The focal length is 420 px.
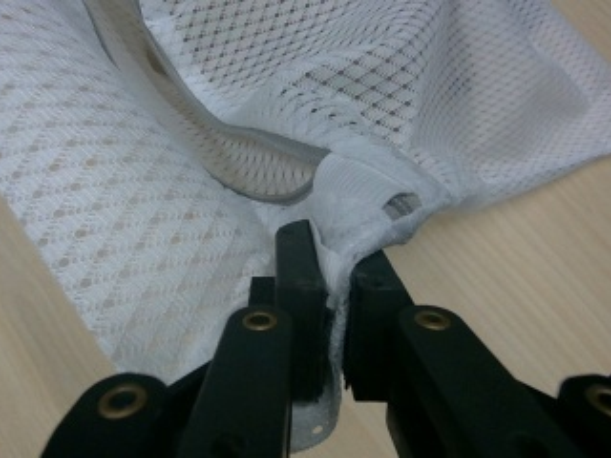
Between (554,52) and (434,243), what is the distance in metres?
0.202

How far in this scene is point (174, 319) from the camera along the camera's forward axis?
0.120 m

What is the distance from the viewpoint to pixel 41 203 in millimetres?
120

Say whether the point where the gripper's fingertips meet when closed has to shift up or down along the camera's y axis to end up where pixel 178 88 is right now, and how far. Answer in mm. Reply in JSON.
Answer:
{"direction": "up", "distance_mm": 99}

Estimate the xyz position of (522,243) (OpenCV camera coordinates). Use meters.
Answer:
(0.159, 0.011, 0.314)

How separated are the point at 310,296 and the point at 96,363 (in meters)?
0.232

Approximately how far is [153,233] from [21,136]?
5.6 cm

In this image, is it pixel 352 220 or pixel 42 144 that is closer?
pixel 352 220

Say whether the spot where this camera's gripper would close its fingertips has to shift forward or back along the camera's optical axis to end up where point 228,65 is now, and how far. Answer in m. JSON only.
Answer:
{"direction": "forward", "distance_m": 0.173}

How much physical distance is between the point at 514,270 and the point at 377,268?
0.857 feet

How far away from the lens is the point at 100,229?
0.119 m

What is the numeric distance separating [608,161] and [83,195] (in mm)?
383

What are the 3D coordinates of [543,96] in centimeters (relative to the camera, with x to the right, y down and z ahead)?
(18.3, -10.2, 32.8)

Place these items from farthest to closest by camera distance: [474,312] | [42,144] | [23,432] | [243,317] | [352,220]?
1. [474,312]
2. [23,432]
3. [42,144]
4. [352,220]
5. [243,317]

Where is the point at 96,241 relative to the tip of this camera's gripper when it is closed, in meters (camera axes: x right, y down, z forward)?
(-0.064, -0.003, 0.005)

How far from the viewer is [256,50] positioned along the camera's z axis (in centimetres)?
28.5

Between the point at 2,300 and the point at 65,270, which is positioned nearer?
the point at 65,270

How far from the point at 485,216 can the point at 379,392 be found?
10.54 inches

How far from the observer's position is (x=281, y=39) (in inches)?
11.20

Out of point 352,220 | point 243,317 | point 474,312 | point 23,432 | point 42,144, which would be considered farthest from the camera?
point 474,312

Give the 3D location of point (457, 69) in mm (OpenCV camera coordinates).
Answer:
(112, -118, 312)

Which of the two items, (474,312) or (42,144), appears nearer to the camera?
(42,144)

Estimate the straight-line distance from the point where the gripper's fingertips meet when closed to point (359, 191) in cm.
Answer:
2.5

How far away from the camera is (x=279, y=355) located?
0.205ft

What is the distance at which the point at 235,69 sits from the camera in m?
0.285

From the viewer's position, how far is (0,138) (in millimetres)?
130

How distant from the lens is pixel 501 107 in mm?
318
